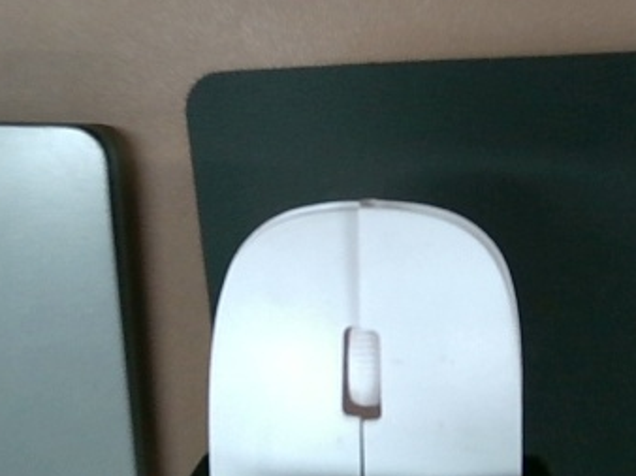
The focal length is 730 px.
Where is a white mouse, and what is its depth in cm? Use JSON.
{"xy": [364, 428], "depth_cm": 12.6}
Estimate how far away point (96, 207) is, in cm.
20.8
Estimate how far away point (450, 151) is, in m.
0.207
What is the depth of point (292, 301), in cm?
12.5
